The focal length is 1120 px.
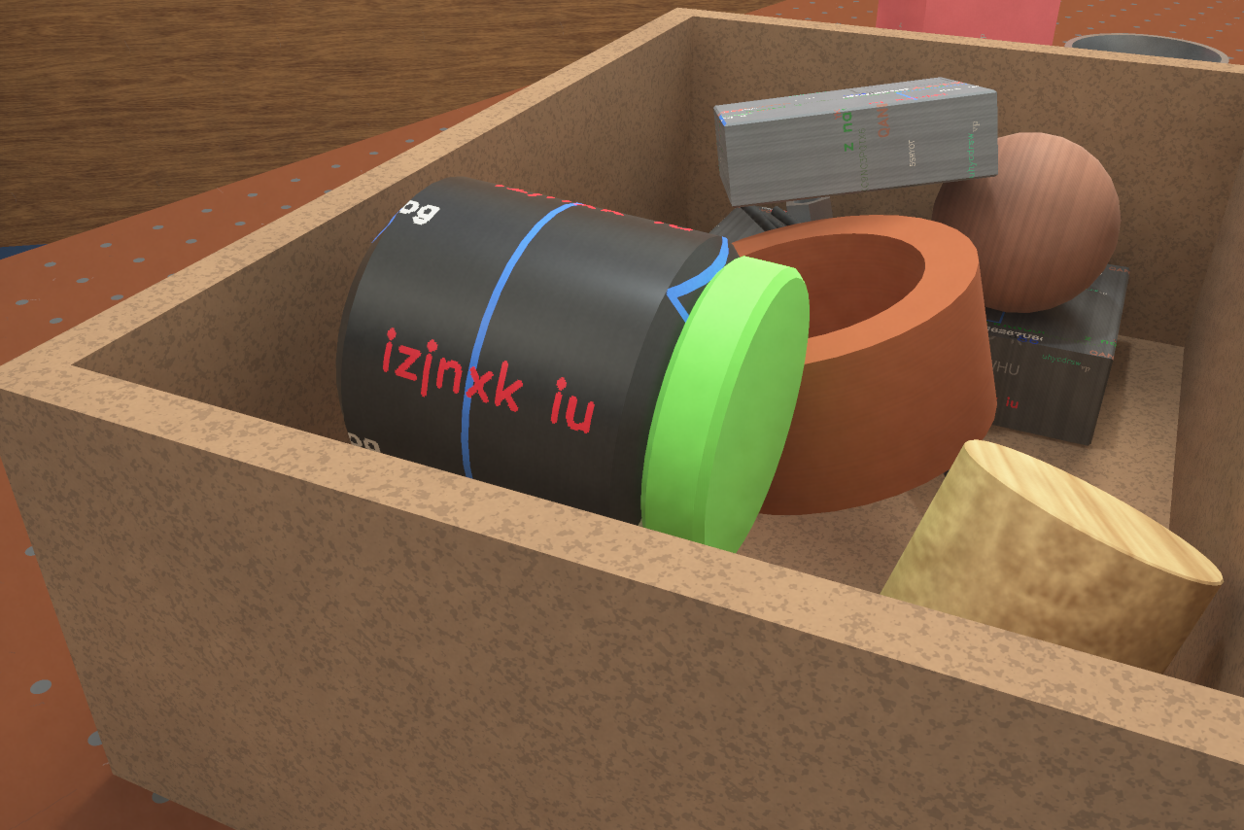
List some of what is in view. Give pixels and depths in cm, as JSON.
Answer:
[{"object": "nut", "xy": [810, 209], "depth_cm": 49.1}, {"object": "box", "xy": [856, 141], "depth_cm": 37.4}]

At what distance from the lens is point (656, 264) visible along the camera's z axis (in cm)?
24.3

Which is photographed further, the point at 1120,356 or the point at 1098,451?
the point at 1120,356

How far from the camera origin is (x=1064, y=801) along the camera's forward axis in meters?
0.163

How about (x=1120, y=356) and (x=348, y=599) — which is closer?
(x=348, y=599)

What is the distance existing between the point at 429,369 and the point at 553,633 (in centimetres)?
7.9

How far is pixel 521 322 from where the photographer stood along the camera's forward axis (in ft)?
0.794

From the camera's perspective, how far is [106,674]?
271 mm

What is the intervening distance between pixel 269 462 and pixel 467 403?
0.052 meters

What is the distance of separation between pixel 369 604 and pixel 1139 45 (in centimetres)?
47.0

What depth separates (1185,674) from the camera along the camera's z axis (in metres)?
0.273

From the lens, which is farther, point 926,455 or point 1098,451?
point 1098,451

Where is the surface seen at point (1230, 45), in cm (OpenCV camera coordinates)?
(51.0, -31.0, 94.2)

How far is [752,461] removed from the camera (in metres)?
0.267

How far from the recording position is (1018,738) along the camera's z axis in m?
0.161

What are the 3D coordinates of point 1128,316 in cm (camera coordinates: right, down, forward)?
(22.2, -4.3, 49.2)

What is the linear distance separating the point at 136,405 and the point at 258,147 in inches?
114.73

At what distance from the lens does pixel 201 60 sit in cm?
278.8
